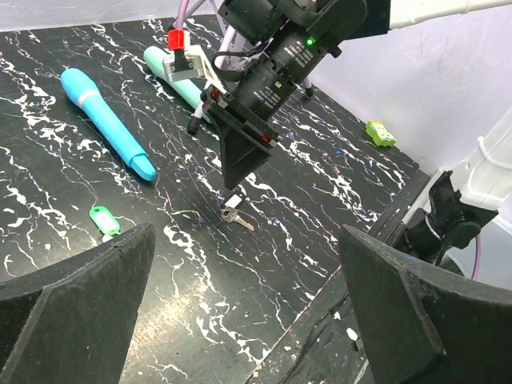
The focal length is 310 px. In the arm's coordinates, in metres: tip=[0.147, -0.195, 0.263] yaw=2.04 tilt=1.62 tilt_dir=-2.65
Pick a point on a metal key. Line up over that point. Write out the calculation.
Metal key: at (230, 215)
Spot straight below the gripper: (170, 365)
Gap right in the image ~ 0.051 m
Gap up in the image ~ 0.204 m
Image right, in the arm's axes = (cos(yaw), sin(yaw)) = (cos(2.04), sin(2.04)) = (-0.452, 0.892)
Image up, in the arm's axes = (-sin(yaw), cos(yaw)) = (-0.892, -0.452)
Move = gap right * image right + gap up * image up = 0.051 * (-0.452, 0.892) + 0.204 * (-0.892, -0.452) = (-0.205, -0.047) m
New position = tip + move = (0.147, -0.195) + (-0.205, -0.047) = (-0.058, -0.242) m
Length of the move = sqrt((-0.205)**2 + (-0.047)**2) = 0.210 m
Lined up before moving (within 0.02 m)? 0.210 >= 0.02, so no
